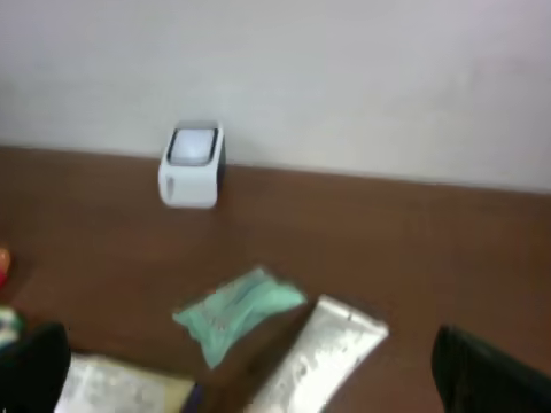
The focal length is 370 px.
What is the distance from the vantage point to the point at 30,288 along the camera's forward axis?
441mm

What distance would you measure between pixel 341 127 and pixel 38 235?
489 mm

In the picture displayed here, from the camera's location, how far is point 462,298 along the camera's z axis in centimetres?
43.7

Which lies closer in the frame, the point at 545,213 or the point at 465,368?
the point at 465,368

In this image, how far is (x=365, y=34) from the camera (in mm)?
512

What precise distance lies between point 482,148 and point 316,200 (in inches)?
10.17

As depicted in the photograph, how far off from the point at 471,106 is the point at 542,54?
94 mm

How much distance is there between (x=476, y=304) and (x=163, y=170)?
443 mm

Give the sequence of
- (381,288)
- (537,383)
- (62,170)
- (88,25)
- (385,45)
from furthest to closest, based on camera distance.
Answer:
1. (62,170)
2. (88,25)
3. (385,45)
4. (381,288)
5. (537,383)

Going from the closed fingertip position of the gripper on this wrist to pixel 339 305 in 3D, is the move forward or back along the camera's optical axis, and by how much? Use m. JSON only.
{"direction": "forward", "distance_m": 0.332}

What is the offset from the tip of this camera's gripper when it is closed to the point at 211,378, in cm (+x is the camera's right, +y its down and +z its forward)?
(-5.5, 13.1, 26.1)

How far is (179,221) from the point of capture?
1.796 ft

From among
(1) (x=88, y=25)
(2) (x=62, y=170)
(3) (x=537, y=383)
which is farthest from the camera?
(2) (x=62, y=170)

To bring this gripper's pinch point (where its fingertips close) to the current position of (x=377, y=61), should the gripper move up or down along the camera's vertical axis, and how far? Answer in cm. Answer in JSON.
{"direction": "up", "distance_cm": 23.8}

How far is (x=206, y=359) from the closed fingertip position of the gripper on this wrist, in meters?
0.307

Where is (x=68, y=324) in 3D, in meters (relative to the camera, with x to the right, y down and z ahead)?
(-0.233, 0.133, 0.402)

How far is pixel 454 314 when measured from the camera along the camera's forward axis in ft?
1.373

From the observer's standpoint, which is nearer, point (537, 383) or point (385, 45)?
point (537, 383)

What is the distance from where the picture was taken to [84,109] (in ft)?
2.217

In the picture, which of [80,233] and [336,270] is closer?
[336,270]

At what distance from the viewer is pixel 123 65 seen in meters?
0.609

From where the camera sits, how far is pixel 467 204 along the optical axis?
0.579m

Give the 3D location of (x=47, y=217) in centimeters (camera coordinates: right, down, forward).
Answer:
(-35.7, 1.7, 55.6)

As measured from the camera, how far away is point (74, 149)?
2.406 feet

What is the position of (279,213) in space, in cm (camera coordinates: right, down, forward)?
(0.5, 1.1, 56.2)

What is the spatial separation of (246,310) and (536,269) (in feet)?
1.177

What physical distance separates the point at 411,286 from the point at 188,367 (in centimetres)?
26.9
